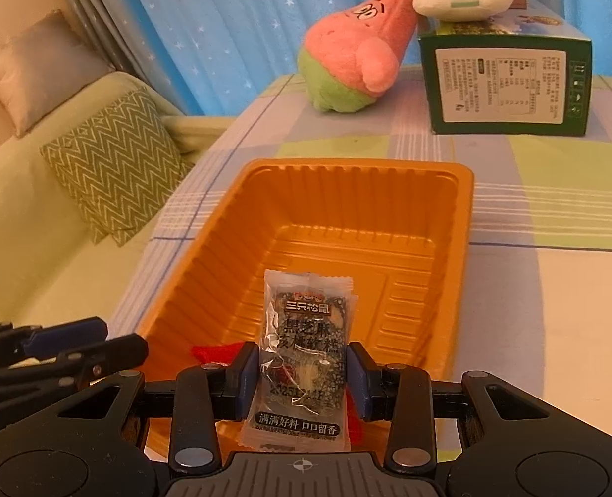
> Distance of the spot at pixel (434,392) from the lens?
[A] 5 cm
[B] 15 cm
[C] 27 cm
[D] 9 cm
D
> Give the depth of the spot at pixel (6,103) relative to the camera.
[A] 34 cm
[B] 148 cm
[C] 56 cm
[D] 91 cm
D
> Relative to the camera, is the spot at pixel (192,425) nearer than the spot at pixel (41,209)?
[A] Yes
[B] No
A
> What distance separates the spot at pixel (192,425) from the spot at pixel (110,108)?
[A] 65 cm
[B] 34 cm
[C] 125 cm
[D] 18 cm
C
